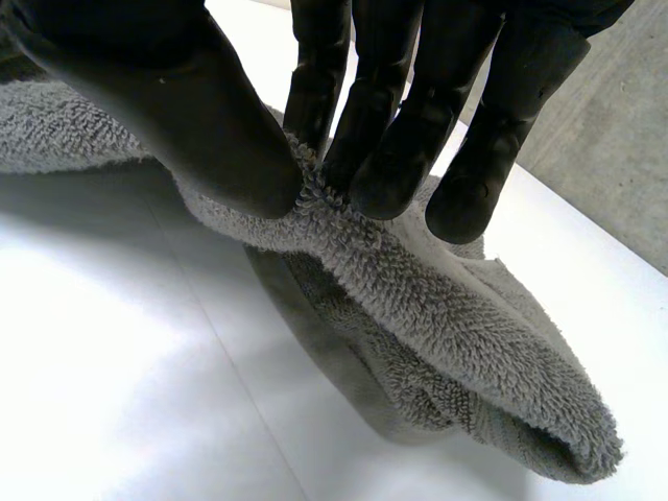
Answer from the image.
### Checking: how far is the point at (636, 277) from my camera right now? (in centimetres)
46.8 cm

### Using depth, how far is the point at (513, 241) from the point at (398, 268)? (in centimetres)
33.0 cm

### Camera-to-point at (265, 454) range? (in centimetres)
16.7 cm

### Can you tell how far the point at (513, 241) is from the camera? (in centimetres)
42.5 cm

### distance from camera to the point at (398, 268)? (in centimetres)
13.9 cm

